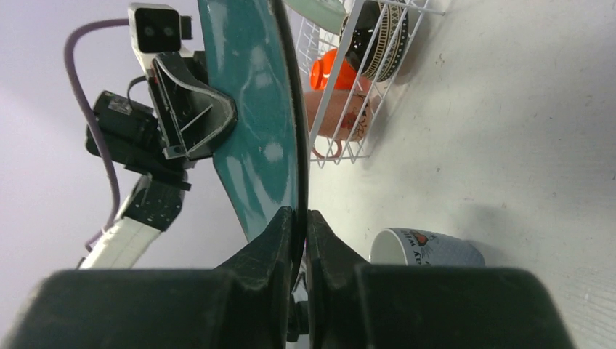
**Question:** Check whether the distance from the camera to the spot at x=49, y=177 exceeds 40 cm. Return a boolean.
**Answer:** True

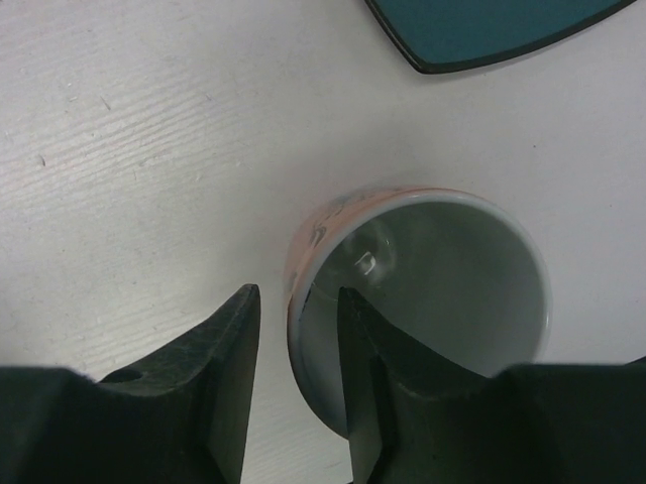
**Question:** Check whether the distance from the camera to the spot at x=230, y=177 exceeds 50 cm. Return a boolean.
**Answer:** False

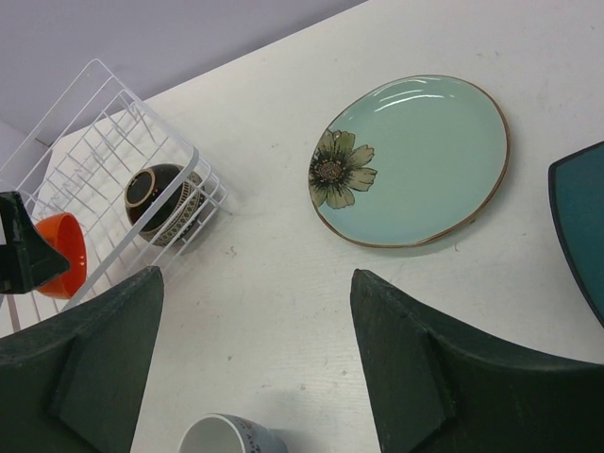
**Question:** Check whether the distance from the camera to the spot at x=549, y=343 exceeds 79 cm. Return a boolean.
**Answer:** False

